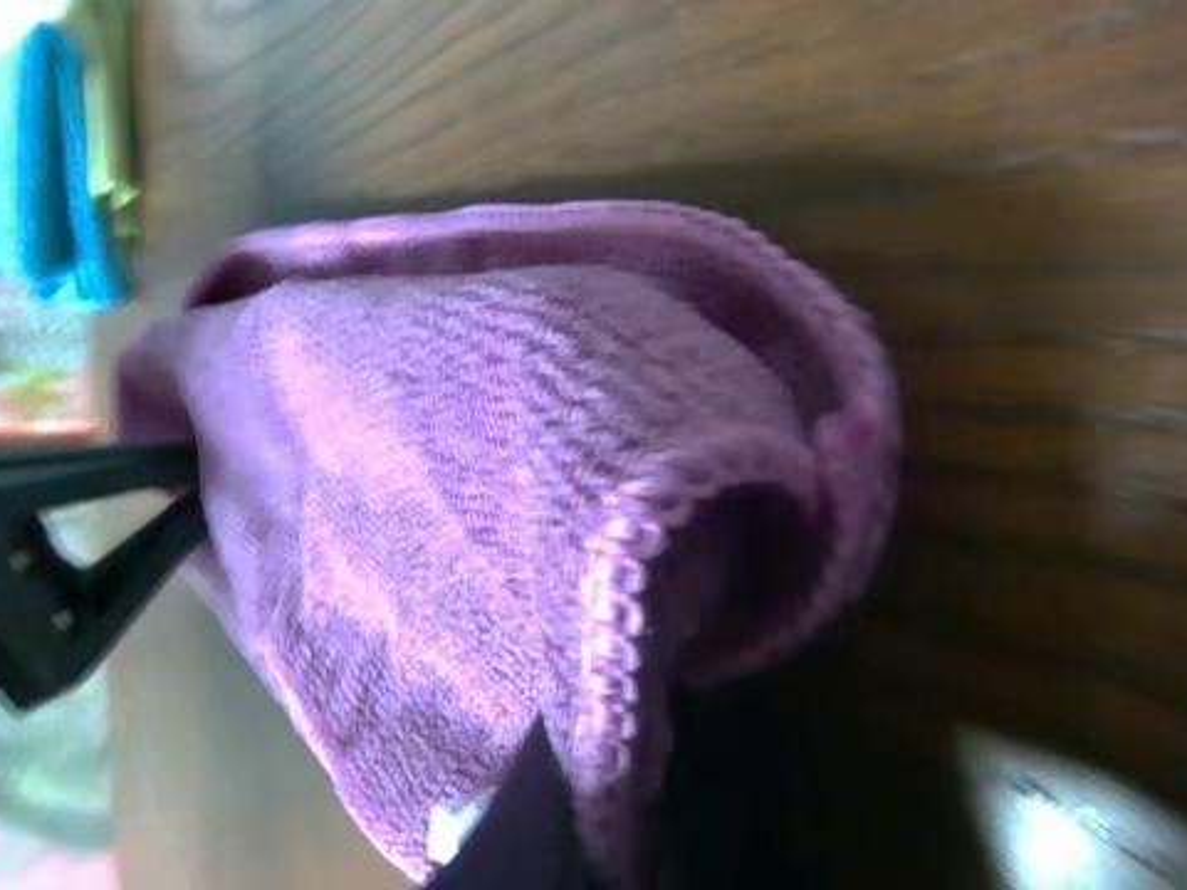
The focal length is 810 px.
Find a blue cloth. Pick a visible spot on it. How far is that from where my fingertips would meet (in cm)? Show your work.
Where the fingertips would meet: at (611, 736), depth ≈ 9.5 cm
Blue cloth: at (40, 221), depth ≈ 43.5 cm
Forward = object depth - fingertip depth = 43.5 - 9.5 = 34.0 cm
Right of the fingertips ≈ -31.4 cm
Down from the fingertips ≈ -15.6 cm
Distance = √(forward² + right² + down²) = √(34.0² + (-31.4)² + (-15.6)²) = 48.8 cm
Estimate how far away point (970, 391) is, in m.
0.065
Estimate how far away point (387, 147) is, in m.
0.159
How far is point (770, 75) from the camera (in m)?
0.080
